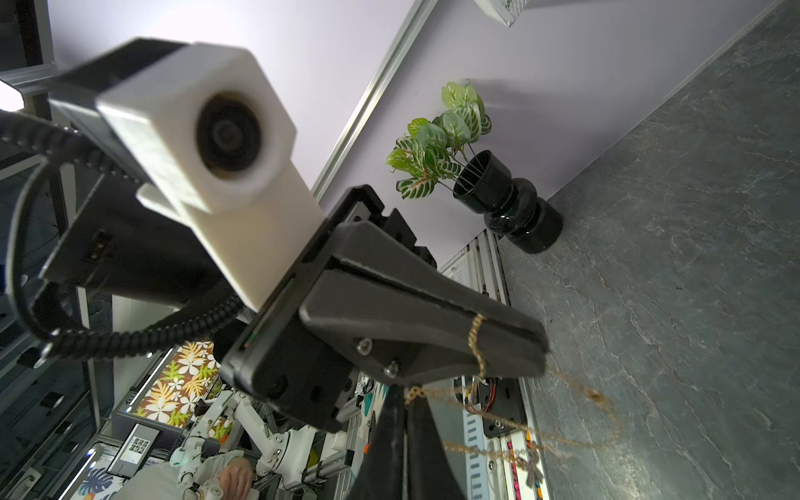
Query: How far from the camera would you say the black vase is? Reply in plain English.
Result: It's 18 inches away.
Query: Quick question, how long is the black vase? Reply in plain English.
Result: I make the black vase about 8 inches.
